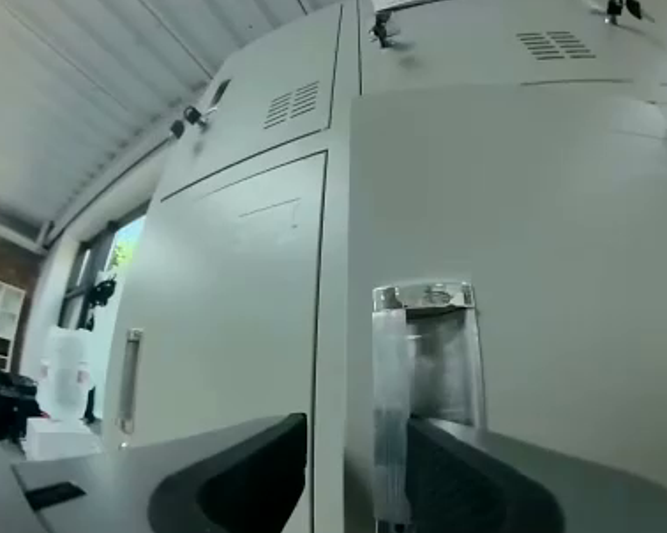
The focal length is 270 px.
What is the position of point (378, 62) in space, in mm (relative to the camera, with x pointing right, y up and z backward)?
(45, 227, -254)

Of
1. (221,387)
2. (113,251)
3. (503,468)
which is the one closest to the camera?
(503,468)

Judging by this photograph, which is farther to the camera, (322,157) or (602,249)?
(322,157)

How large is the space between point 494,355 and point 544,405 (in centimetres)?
3.5

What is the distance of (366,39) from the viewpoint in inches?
11.47

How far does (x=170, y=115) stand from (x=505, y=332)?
7.624ft

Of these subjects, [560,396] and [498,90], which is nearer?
[560,396]

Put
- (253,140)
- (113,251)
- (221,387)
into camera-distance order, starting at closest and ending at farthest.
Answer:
1. (221,387)
2. (253,140)
3. (113,251)

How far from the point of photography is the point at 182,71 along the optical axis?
1438 millimetres

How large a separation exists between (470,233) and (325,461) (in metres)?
0.157

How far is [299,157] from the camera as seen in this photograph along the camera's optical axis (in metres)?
0.236

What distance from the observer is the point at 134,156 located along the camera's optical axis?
186.7 centimetres

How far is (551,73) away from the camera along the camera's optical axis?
0.531 ft

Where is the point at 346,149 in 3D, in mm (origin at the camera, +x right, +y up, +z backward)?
(10, 99, -215)

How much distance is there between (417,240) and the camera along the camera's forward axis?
6.12 inches

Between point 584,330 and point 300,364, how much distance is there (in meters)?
0.161

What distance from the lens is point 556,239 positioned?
0.120 m

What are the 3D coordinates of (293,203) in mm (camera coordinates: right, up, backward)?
(-32, 51, -214)

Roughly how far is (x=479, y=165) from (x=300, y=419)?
7.09 inches

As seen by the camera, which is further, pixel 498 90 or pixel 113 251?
pixel 113 251

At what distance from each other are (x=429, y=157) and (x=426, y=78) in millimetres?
108

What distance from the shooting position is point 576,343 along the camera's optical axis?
0.098m

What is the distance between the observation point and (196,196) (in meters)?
0.290
